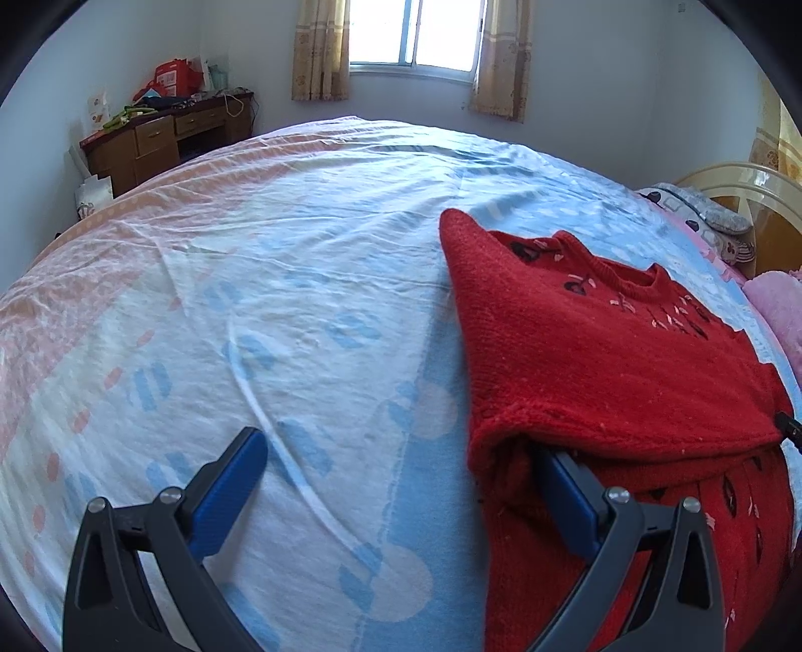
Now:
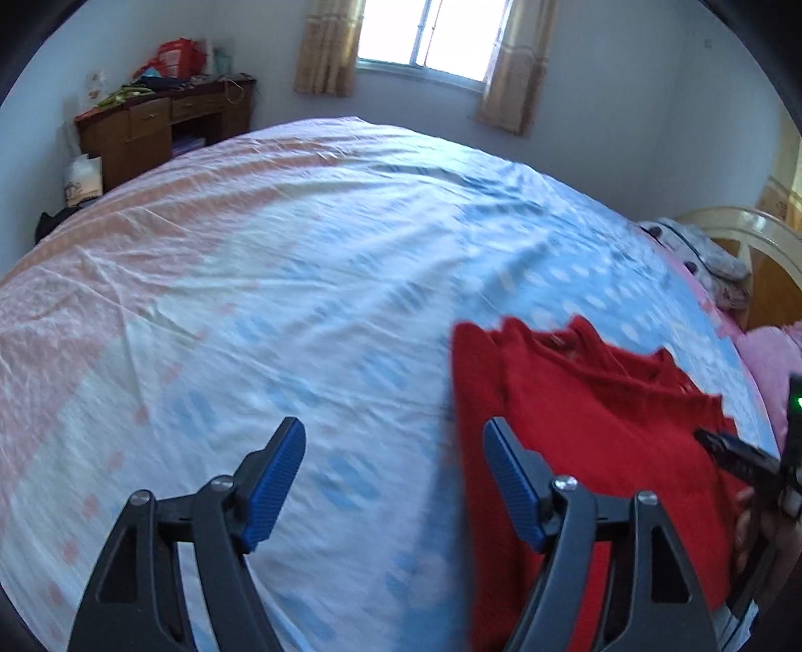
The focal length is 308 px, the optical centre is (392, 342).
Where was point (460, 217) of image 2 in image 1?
[452, 174]
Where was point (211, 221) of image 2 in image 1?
[232, 190]
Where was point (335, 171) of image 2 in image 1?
[337, 153]
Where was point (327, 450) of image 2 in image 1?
[335, 307]
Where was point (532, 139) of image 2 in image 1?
[526, 121]
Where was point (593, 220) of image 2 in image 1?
[587, 183]
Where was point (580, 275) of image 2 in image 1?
[568, 214]
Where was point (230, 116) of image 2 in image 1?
[232, 127]
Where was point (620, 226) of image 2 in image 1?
[616, 190]
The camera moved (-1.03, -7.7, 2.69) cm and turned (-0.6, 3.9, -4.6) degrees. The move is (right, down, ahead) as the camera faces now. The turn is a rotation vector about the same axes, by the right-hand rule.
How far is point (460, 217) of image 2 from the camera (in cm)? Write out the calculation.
Same point in image 1: (452, 174)
Lens distortion: too large to triangulate
Estimated depth ≈ 37.1 cm
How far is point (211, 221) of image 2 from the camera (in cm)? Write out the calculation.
Same point in image 1: (232, 190)
Lens distortion: too large to triangulate
Estimated depth ≈ 25.9 cm
